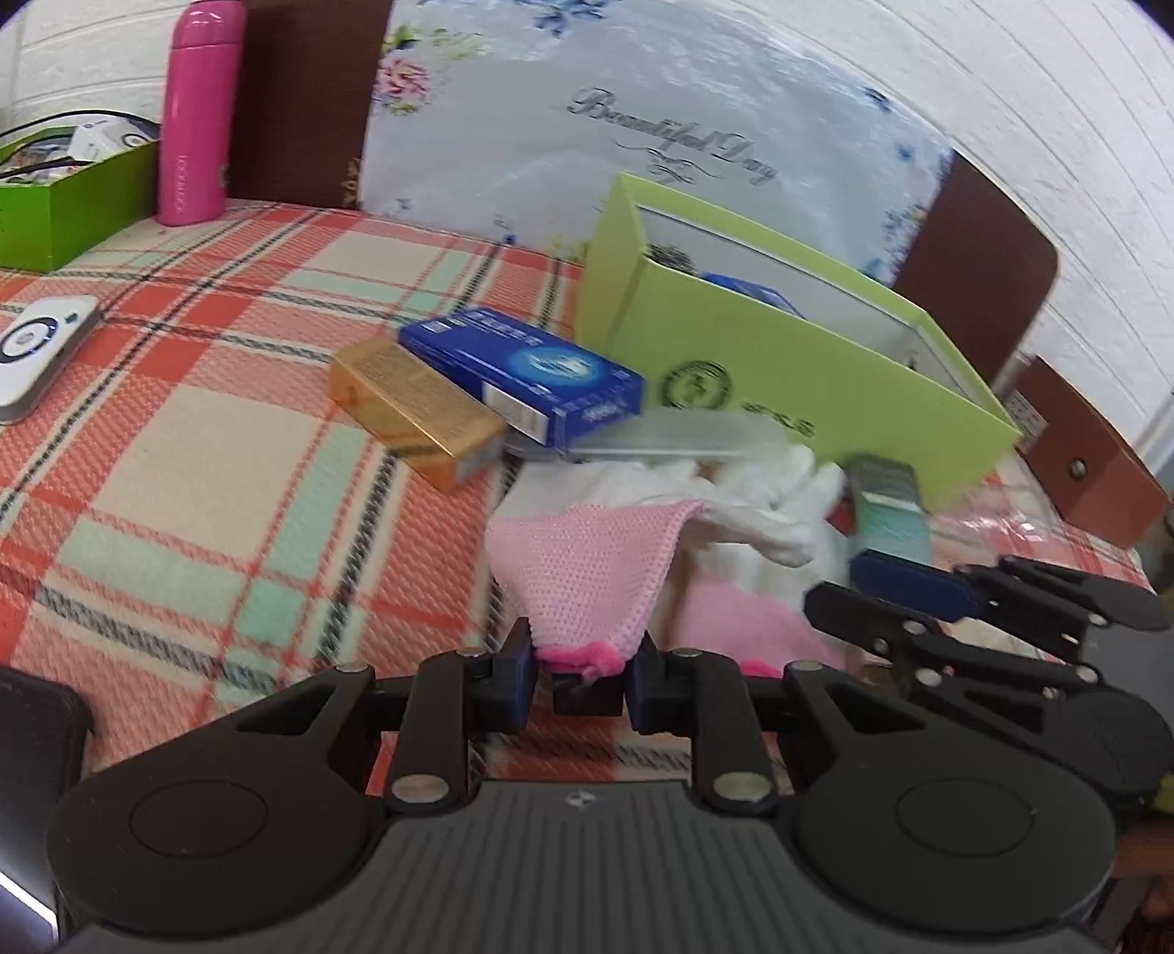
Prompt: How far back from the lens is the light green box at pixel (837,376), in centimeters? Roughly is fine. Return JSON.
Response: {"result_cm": 24}

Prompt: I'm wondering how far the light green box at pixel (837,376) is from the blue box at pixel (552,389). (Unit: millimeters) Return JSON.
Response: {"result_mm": 142}

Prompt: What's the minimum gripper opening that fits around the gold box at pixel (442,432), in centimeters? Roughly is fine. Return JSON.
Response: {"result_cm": 4}

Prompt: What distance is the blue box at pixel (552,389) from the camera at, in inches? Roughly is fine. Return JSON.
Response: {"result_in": 8}

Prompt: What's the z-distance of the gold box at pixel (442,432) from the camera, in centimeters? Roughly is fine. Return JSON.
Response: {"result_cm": 20}

